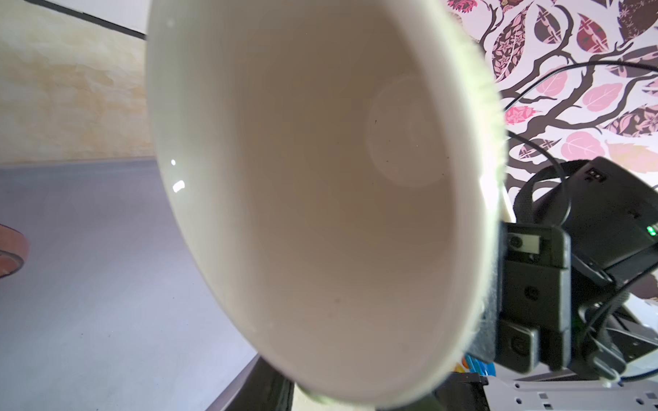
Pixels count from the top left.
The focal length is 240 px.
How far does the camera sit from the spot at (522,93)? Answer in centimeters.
51.4 centimeters.
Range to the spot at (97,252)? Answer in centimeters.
Maybe 23.3 centimeters.
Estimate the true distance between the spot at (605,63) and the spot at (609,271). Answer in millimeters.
Close to 542 millimeters.
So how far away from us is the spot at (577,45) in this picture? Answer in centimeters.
It's roughly 46.5 centimeters from the lens.
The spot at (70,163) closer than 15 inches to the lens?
Yes.
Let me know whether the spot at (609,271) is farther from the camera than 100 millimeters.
Yes.
